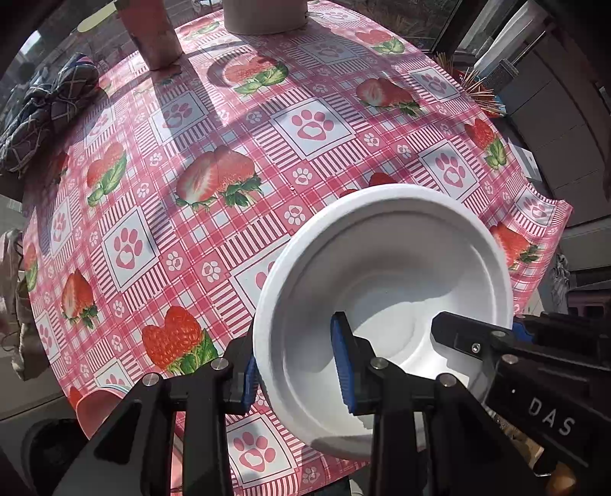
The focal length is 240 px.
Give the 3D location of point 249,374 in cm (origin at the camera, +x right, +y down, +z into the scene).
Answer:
(-1.8, 4.1, 7.6)

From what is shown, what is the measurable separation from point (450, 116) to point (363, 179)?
199 millimetres

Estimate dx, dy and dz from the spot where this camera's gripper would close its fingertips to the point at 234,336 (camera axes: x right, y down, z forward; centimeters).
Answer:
(-5.9, 3.5, 7.0)

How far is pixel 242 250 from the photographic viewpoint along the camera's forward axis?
21.0 centimetres

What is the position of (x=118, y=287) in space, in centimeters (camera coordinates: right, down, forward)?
(-19.8, 3.0, 20.0)

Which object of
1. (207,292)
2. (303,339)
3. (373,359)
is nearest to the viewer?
(373,359)

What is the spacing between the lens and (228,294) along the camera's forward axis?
0.205m

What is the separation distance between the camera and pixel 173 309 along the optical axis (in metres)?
0.200

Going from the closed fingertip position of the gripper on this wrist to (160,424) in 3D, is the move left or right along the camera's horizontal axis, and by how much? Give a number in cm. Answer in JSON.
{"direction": "left", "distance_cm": 4.4}

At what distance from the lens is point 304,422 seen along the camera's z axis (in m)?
0.086

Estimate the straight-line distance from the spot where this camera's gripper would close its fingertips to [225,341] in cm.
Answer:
10.5

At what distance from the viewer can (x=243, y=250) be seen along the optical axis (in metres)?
0.210

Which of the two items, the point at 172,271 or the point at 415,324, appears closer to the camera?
the point at 415,324

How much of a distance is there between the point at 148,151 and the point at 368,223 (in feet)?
0.890

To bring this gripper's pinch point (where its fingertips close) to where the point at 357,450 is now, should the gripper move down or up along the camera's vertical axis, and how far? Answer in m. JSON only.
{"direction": "down", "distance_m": 0.056}

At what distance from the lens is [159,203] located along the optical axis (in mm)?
212

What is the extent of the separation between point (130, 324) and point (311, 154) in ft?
0.863

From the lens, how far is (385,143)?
22.9 centimetres

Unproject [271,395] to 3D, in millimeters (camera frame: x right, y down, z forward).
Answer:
(-11, 54, 82)

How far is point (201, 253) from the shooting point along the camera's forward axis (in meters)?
0.208

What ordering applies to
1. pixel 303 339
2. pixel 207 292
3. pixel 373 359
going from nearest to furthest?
pixel 373 359
pixel 303 339
pixel 207 292

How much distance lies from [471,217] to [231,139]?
0.234 metres

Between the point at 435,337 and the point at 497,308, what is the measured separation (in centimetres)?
4.1

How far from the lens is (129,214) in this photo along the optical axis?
209 millimetres

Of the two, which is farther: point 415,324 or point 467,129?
point 467,129

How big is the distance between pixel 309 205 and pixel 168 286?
157 mm

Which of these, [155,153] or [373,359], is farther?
[155,153]
